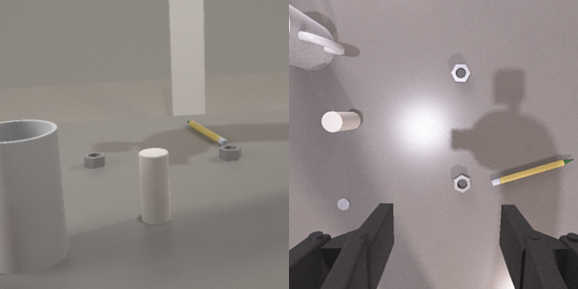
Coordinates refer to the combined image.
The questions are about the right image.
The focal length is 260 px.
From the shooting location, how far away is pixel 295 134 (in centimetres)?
44.6

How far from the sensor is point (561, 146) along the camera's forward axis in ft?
1.345

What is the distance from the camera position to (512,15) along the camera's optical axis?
1.289 ft

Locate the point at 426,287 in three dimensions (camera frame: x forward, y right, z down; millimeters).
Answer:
(460, -11, 251)

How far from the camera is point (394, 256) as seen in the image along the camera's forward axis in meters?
0.458

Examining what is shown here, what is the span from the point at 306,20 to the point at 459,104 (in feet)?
0.770

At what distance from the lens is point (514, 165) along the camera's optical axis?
42.1 centimetres

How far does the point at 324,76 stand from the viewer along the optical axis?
431 mm

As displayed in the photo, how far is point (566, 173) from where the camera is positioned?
0.415 metres

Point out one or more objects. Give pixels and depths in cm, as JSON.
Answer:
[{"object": "coin", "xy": [343, 204], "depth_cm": 45.2}, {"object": "cylinder", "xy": [340, 121], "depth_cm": 36.6}, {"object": "pen", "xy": [530, 171], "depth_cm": 41.0}, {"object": "nut", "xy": [456, 69], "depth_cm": 39.7}]

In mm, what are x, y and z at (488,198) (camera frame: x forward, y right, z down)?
(431, 94, 92)

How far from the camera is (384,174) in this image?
0.442 m
